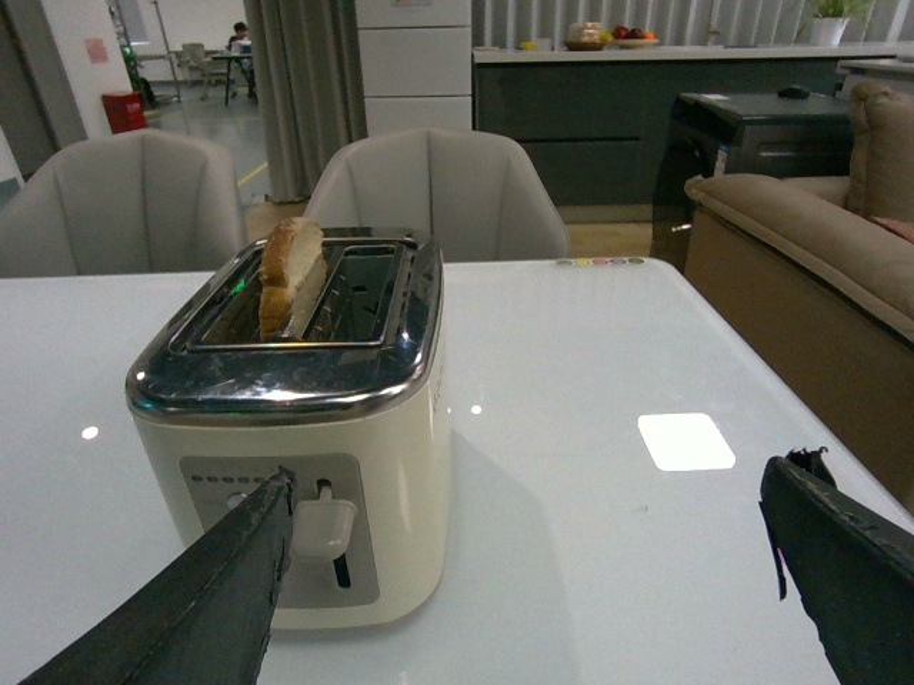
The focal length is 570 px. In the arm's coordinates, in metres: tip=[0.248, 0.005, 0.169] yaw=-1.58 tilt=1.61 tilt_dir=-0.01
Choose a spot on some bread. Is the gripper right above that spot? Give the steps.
Bread: at (290, 274)
Going straight down, the gripper lands: below the picture
Gap right in the picture ~ -0.108 m
Gap up in the picture ~ 0.235 m
Picture right, in the arm's axes = (cos(yaw), sin(yaw)) = (cos(-1.58), sin(-1.58)) = (-0.009, -1.000)
Picture up, in the arm's axes = (-sin(yaw), cos(yaw)) = (1.000, -0.009)
Move = gap right * picture right + gap up * picture up = -0.108 * (-0.009, -1.000) + 0.235 * (1.000, -0.009) = (0.236, 0.106) m
Goal = tip + move = (0.248, 0.005) + (0.236, 0.106) = (0.484, 0.111) m
Distance to move = sqrt(0.236**2 + 0.106**2) = 0.259 m
Lined up (within 0.02 m)? 0.259 >= 0.02, so no
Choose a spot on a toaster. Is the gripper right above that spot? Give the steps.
Toaster: at (284, 428)
Going straight down, the gripper lands: below the picture
Gap right in the picture ~ -0.085 m
Gap up in the picture ~ 0.123 m
Picture right, in the arm's axes = (cos(yaw), sin(yaw)) = (cos(-1.58), sin(-1.58)) = (-0.009, -1.000)
Picture up, in the arm's axes = (-sin(yaw), cos(yaw)) = (1.000, -0.009)
Move = gap right * picture right + gap up * picture up = -0.085 * (-0.009, -1.000) + 0.123 * (1.000, -0.009) = (0.124, 0.084) m
Goal = tip + move = (0.248, 0.005) + (0.124, 0.084) = (0.372, 0.089) m
Distance to move = sqrt(0.124**2 + 0.084**2) = 0.150 m
Lined up (within 0.02 m)? 0.150 >= 0.02, so no
